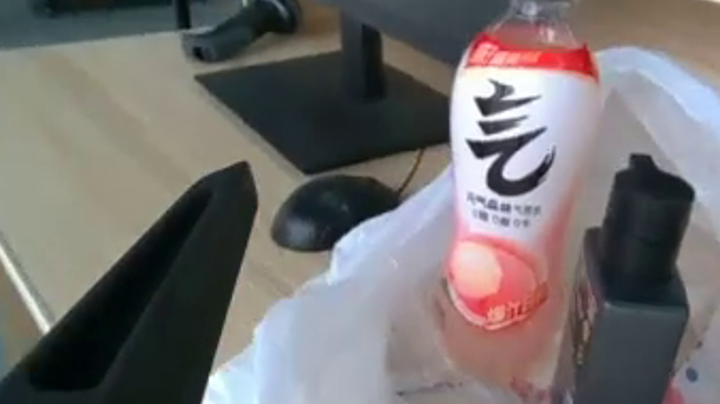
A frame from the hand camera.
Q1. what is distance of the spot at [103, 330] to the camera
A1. 8.8 cm

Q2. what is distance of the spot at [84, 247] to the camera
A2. 46.8 cm

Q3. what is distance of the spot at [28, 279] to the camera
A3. 44.3 cm

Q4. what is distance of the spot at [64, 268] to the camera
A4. 44.8 cm

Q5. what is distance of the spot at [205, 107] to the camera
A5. 65.2 cm

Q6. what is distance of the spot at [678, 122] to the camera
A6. 33.7 cm

